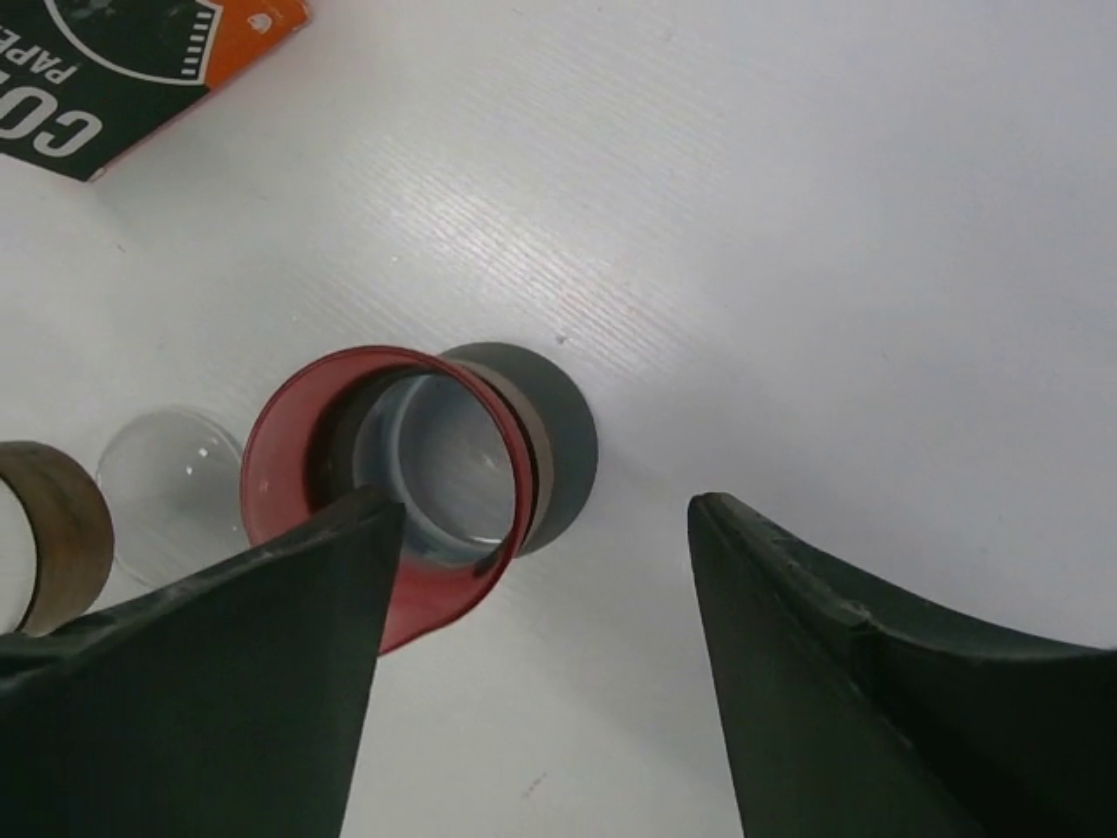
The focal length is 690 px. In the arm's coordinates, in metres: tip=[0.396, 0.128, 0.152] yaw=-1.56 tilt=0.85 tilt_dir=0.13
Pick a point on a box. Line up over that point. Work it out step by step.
Box: pixel (95, 70)
Going straight down, the gripper lands at: (589, 450)
Offset right in the image ≈ -0.191 m
Offset up in the image ≈ 0.148 m
Image right, in the arm's axes = (cos(yaw), sin(yaw)) = (cos(-1.56), sin(-1.56)) = (0.011, -1.000)
Image up, in the arm's axes = (-sin(yaw), cos(yaw)) = (1.000, 0.011)
Move = offset right × image right + offset up × image up = -0.191 × (0.011, -1.000) + 0.148 × (1.000, 0.011) = (0.146, 0.193) m
New position = tip + move = (0.396, 0.128) + (0.146, 0.193) = (0.542, 0.321) m
Distance to move = √(0.146² + 0.193²) = 0.242 m
Lined up before moving (within 0.02 m)? 0.242 ≥ 0.02, so no
